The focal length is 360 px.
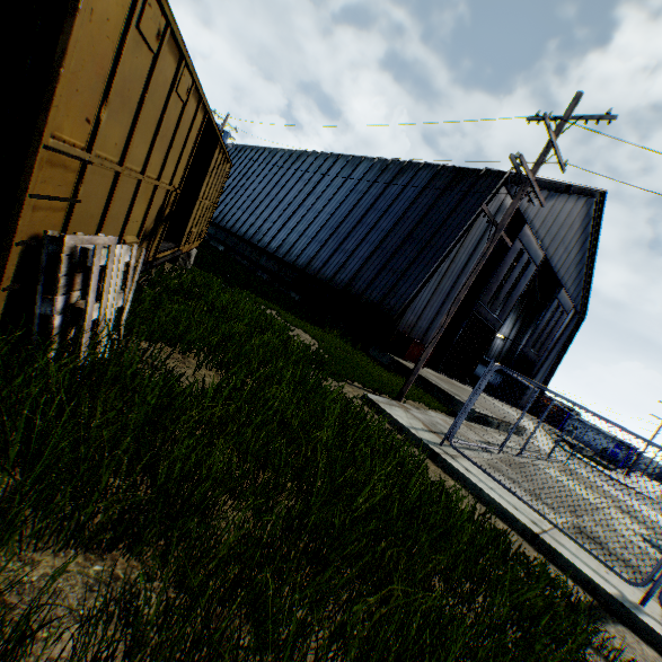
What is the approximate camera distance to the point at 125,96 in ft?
12.3

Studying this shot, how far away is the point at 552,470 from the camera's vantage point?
12766 millimetres

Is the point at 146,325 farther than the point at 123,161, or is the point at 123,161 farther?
the point at 146,325

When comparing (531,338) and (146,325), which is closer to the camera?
(146,325)

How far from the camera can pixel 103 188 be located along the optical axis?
160 inches

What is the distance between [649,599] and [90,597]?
25.6 feet

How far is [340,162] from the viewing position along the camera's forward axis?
2834 centimetres

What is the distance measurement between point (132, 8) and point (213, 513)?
168 inches

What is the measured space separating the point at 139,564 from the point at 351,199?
25.3m

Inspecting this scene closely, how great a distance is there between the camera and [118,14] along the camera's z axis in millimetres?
3069

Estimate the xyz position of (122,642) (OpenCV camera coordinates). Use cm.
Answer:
(-102, 153, 175)

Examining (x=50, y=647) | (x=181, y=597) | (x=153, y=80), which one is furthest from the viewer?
(x=153, y=80)

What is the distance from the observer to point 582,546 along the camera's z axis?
5.73 meters

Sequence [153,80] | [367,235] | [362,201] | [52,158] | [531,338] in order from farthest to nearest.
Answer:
[531,338] > [362,201] > [367,235] > [153,80] > [52,158]

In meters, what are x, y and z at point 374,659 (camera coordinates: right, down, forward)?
(0.25, 1.84, 1.98)

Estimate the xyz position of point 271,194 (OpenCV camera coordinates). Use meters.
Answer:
(-5.21, -12.02, 32.30)

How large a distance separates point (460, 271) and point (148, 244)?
1707 centimetres

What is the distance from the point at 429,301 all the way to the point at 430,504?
16.5 m

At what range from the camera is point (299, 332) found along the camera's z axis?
13805mm

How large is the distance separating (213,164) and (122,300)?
289 inches

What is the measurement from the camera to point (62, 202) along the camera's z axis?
3.36m

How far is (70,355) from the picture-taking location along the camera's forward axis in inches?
142

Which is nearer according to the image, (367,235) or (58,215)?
(58,215)
